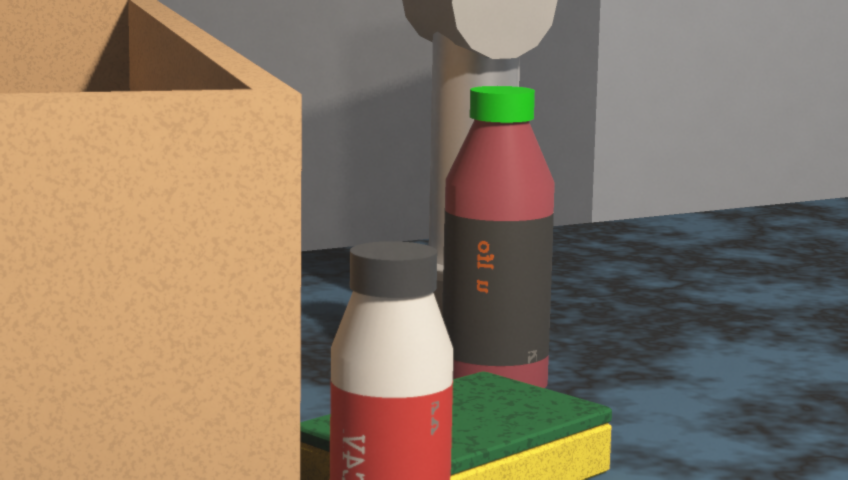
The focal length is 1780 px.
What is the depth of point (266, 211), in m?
0.584
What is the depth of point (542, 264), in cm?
82.7
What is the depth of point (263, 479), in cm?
60.3
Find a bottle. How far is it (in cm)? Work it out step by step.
Position in the image: (391, 370)
Edge pixels: (331, 360), (452, 360)
Apparent size = 452 - 331 = 121 px
Actual size: about 4.1 cm
Distance from the camera = focal length * actual size / apparent size = 1780 * 4.1 / 121 = 60.3 cm
